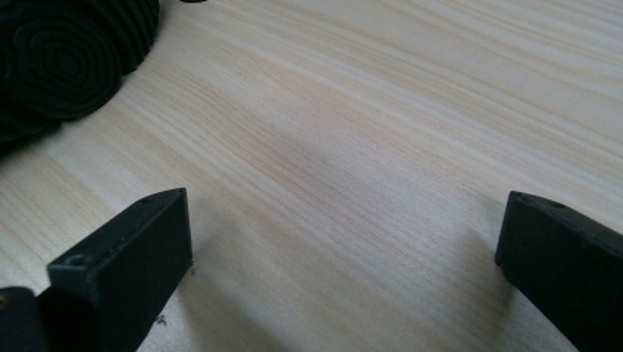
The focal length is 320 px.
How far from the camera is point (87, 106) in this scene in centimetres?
11.8

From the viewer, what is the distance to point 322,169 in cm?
11.1

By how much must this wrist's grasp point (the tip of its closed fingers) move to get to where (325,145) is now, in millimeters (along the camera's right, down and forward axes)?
(-4, -19, 3)

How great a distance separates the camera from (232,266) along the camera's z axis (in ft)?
0.318

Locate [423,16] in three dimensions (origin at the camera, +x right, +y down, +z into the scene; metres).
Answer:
(0.052, -0.073, 0.144)

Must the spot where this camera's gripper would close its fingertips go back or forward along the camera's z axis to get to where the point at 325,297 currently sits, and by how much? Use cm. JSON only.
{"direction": "back", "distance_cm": 1.9}

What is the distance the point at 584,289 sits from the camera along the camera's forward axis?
0.060m

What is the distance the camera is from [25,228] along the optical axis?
4.05 inches

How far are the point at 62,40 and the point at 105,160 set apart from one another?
0.041 m

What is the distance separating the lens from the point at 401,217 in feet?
0.337

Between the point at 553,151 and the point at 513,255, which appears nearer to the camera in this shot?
the point at 513,255

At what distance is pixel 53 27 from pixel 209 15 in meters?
0.064

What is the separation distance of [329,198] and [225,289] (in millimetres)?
43

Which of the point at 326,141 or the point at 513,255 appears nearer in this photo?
the point at 513,255

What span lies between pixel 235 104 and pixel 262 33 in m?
0.041

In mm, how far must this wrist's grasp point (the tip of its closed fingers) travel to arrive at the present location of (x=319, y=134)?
25

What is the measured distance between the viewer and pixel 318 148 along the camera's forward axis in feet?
0.376

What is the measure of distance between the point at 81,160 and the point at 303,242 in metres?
0.085

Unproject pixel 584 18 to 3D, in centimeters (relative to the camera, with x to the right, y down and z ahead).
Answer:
(12.2, -7.1, 14.1)

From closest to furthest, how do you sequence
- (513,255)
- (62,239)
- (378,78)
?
(513,255)
(62,239)
(378,78)

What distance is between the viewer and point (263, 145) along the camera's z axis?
0.115 metres

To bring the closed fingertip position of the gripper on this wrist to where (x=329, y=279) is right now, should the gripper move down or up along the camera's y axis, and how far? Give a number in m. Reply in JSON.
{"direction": "down", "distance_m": 0.022}

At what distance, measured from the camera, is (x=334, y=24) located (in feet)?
0.469

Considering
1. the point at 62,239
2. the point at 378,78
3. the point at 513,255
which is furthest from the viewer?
the point at 378,78

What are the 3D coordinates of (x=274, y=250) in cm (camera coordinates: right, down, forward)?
(-1.1, 2.3, 9.9)

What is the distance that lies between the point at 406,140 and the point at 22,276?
0.427 feet

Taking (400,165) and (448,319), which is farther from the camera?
(400,165)
